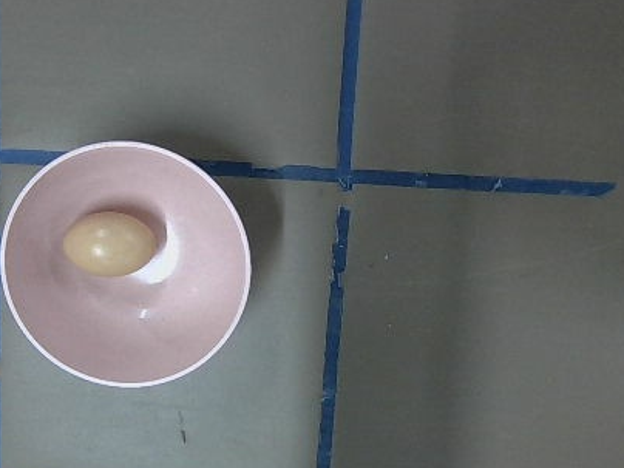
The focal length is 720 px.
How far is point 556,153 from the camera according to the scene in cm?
49.5

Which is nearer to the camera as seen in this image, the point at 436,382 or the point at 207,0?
the point at 207,0

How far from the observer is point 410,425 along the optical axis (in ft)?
1.686

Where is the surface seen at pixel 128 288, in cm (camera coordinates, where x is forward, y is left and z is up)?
(48.6, 12.6, -3.7)

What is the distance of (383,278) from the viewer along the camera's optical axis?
19.70 inches

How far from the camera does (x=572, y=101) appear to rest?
0.491 metres

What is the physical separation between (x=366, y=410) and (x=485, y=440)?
0.293ft

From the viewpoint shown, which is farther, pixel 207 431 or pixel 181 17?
pixel 207 431

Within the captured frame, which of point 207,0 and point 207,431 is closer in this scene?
point 207,0

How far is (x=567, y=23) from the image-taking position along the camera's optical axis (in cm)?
48.5

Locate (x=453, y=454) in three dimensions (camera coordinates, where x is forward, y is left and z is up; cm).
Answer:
(51.8, -10.2, -16.0)

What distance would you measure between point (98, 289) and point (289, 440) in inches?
6.85

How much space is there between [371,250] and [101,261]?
182mm

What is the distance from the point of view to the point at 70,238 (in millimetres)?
451

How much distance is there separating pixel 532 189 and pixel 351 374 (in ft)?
0.585

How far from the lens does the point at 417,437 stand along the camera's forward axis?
1.690 feet

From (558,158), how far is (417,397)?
19.1 cm

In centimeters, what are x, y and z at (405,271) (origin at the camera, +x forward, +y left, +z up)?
(50.0, -6.5, -2.6)

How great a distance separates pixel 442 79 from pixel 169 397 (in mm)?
290

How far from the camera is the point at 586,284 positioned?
50.7cm

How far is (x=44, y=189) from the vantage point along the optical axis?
42.7 centimetres
